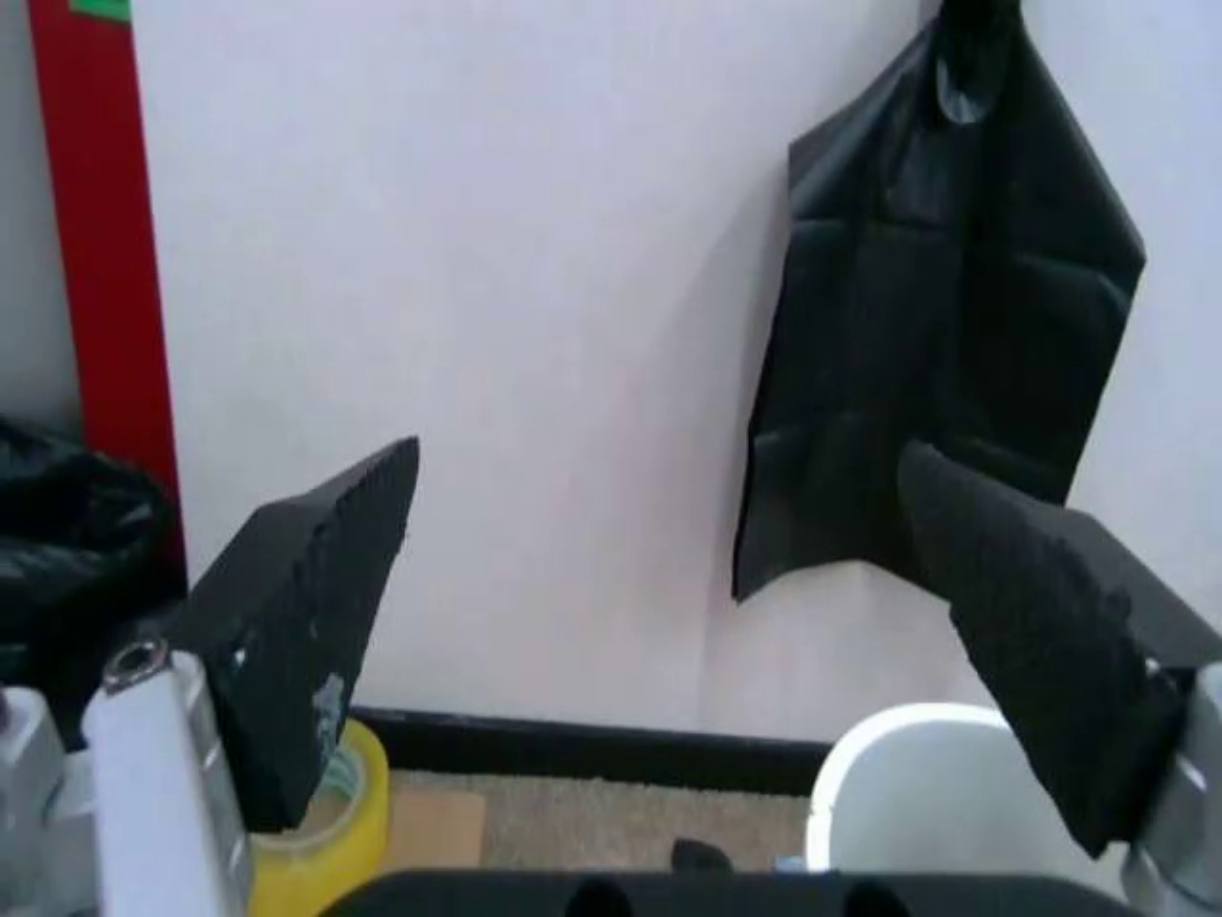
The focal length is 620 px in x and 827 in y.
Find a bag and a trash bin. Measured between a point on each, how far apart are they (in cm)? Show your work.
Bag: at (965, 258), depth ≈ 48.6 cm
Trash bin: at (927, 788), depth ≈ 35.9 cm
Offset across the image ≈ 28.1 cm
Depth offset = 48.6 - 35.9 = 12.7 cm
Straight-line distance = √(offset across the image² + depth offset²) = √(28.1² + 12.7²) = 30.8 cm
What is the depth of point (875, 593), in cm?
60.9
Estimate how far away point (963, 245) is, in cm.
48.3
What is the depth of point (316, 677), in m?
0.087
